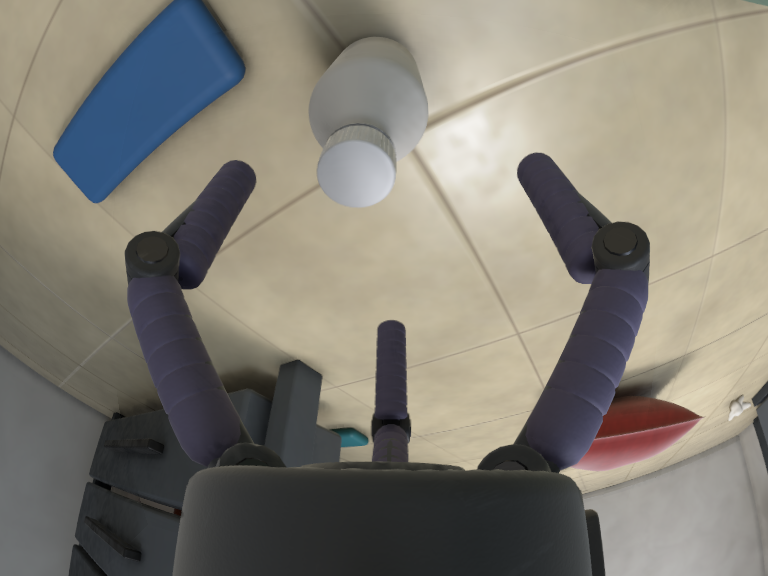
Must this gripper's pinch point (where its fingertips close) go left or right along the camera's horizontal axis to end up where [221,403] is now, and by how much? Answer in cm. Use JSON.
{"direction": "left", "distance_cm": 3.2}

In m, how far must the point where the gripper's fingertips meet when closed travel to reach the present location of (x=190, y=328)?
0.081

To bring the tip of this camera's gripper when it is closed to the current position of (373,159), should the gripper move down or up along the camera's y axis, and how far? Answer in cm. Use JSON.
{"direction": "up", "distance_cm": 2.9}

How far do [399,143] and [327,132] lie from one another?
36 millimetres

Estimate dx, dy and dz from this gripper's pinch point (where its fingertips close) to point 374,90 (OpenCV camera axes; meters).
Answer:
(-0.006, -0.075, 0.022)

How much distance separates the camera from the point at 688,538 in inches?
62.72

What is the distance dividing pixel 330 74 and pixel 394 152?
0.069 m

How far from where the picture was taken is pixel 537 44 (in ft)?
0.727

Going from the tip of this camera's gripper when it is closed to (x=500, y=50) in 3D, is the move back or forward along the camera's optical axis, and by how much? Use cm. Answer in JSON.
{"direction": "forward", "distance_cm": 10.2}

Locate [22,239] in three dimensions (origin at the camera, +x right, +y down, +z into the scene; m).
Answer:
(-0.647, -0.087, 0.380)

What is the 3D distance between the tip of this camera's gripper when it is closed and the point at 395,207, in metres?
0.237

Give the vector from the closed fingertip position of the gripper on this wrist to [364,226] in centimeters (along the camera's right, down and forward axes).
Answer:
(-2.3, -4.7, 24.8)

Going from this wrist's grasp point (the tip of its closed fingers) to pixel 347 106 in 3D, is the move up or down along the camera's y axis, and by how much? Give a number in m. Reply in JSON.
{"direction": "up", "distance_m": 0.065}

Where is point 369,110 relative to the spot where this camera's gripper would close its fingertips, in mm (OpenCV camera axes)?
(-8, -62, 18)

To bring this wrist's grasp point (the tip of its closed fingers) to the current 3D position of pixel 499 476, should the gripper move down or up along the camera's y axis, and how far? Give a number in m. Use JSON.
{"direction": "down", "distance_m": 0.044}

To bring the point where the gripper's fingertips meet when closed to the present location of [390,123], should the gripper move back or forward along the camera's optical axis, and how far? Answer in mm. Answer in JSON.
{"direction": "forward", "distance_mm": 23}

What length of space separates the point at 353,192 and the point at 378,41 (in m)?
0.150

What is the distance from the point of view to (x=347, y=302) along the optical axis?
1.552 ft

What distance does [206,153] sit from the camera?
306 millimetres

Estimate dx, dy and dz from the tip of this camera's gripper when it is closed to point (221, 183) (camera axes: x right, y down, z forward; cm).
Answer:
(-5.0, -1.1, -3.6)
